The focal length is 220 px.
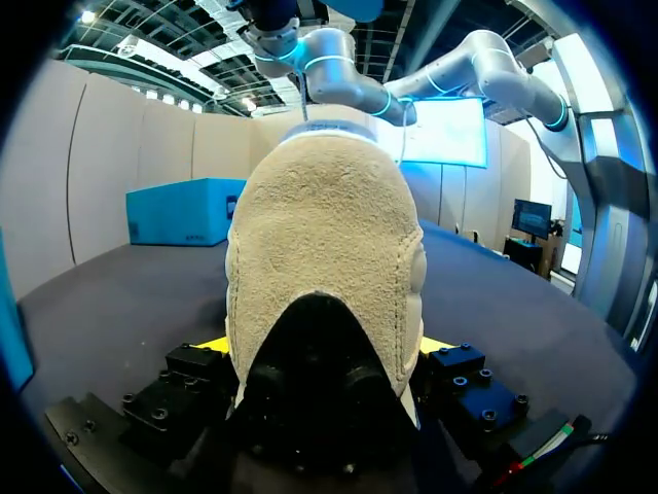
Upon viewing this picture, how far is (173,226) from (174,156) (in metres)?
2.049

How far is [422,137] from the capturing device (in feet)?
5.246

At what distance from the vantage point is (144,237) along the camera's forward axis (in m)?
0.402

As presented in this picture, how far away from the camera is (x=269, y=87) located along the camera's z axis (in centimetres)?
419.4

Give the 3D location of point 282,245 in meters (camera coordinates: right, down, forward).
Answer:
(-0.016, -0.002, 0.076)

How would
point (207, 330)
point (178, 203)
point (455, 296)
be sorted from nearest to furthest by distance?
1. point (207, 330)
2. point (455, 296)
3. point (178, 203)

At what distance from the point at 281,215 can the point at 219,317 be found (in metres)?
0.148

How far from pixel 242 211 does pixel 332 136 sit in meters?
0.048

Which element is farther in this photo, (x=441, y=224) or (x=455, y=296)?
(x=441, y=224)

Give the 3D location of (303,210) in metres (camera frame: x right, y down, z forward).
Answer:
(-0.008, -0.015, 0.077)

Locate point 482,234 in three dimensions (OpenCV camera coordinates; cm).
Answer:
(170.3, -19.6, 193.6)

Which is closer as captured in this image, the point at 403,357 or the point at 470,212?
the point at 403,357

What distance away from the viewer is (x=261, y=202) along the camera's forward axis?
0.080 meters

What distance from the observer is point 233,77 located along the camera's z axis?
361.2cm

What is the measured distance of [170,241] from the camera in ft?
1.322

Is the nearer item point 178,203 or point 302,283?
point 302,283

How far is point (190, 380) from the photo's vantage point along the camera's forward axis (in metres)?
0.062

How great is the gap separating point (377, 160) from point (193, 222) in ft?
1.407

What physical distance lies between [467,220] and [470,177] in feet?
1.503

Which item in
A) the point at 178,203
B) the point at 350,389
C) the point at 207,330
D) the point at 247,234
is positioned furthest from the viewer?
the point at 178,203

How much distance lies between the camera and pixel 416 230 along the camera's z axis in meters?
0.083

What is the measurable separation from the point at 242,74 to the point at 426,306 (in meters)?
5.902

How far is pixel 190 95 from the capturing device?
3.340m
